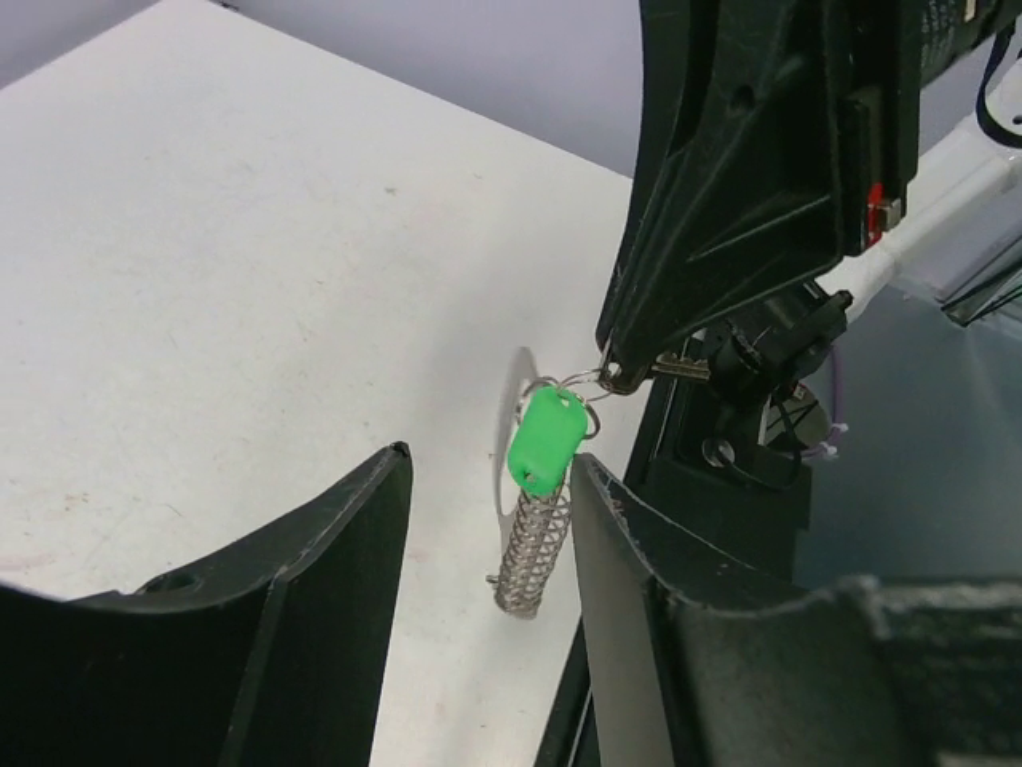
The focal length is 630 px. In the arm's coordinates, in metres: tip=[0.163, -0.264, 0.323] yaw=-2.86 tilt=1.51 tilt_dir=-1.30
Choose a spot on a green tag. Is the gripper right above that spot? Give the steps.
Green tag: pixel (554, 424)
Spot straight below the gripper: (398, 695)
Gap right in the picture: about 0.029 m
Gap up in the picture: about 0.039 m
Picture right, in the arm's axes = (cos(yaw), sin(yaw)) = (cos(-2.86), sin(-2.86)) = (-0.961, -0.278)
Picture up, in the arm's axes = (-sin(yaw), cos(yaw)) = (0.278, -0.961)
Move = gap right * picture right + gap up * picture up = 0.029 * (-0.961, -0.278) + 0.039 * (0.278, -0.961) = (-0.017, -0.046) m
Goal = tip + move = (0.163, -0.264) + (-0.017, -0.046) = (0.146, -0.310) m
Distance to move = sqrt((-0.017)^2 + (-0.046)^2) = 0.049 m
Lined up (within 0.02 m)? 0.049 >= 0.02, so no
